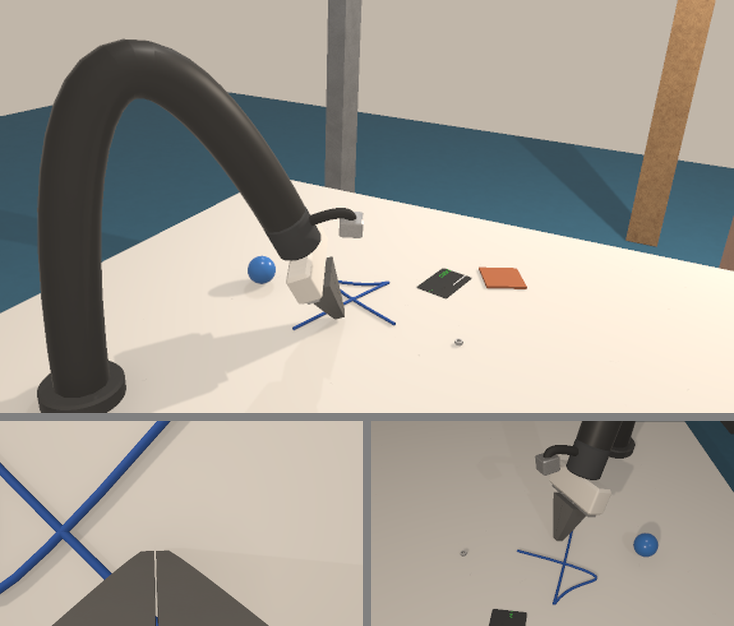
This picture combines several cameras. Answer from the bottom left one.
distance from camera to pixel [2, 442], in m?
0.16
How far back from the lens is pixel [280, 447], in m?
0.14
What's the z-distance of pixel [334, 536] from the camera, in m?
0.14
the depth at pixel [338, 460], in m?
0.14
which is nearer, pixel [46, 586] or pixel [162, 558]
pixel [162, 558]
